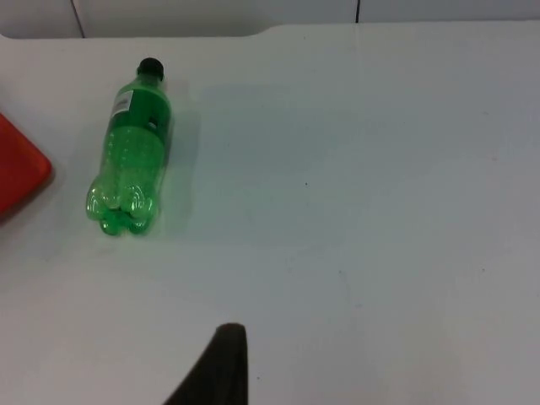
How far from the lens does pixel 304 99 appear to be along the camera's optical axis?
617mm

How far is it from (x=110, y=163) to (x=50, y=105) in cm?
19.3

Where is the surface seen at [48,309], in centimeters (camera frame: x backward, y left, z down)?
(-44.7, 19.0, 7.9)

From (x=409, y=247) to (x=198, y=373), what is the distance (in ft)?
1.343

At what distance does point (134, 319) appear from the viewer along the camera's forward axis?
43.7cm

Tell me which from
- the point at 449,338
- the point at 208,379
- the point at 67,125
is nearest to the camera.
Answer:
the point at 208,379

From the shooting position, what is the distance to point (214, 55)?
2.244 ft

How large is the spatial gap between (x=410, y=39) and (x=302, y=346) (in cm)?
46.7

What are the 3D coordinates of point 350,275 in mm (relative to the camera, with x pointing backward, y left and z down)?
(-456, -72, 52)

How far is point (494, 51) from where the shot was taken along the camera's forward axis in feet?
2.179

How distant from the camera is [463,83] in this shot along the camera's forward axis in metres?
0.626

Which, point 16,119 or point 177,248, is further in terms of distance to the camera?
point 16,119

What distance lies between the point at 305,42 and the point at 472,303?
42.0cm

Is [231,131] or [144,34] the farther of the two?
[144,34]

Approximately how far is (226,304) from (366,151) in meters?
0.233

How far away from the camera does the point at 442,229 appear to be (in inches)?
19.12

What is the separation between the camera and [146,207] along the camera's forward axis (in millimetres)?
472

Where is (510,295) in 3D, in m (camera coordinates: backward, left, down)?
(-0.438, -0.204, 0.066)

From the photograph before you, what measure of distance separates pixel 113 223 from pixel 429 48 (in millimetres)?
463

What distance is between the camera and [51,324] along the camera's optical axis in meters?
0.437

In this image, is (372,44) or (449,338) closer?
(449,338)

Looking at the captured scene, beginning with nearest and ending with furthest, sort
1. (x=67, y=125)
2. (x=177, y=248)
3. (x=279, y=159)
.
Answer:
(x=177, y=248), (x=279, y=159), (x=67, y=125)

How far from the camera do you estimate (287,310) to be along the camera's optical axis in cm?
43.7
